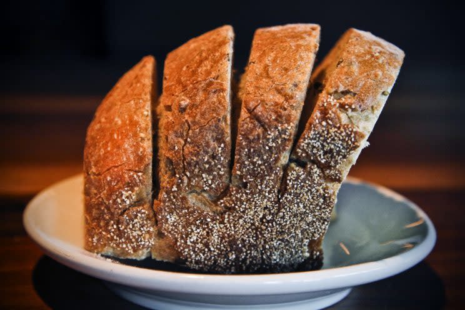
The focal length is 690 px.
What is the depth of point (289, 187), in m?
0.267
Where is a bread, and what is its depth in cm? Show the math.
Pixel: (264, 151)
Opposite edges: (87, 229), (402, 61)
Size in pixels = sqrt((402 - 87)^2 + (229 - 61)^2) = 357 px
True size ≈ 13.9 cm
Depth = focal length * true size / size in pixels = 690 * 13.9 / 357 = 26.9 cm
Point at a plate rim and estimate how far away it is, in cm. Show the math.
Pixel: (232, 280)
Opposite edges: (25, 230), (419, 261)
Size in pixels = sqrt((419 - 25)^2 + (261 - 230)^2) = 395 px
True size ≈ 14.2 cm
Depth = focal length * true size / size in pixels = 690 * 14.2 / 395 = 24.8 cm
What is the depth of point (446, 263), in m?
0.317
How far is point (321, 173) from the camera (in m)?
0.266
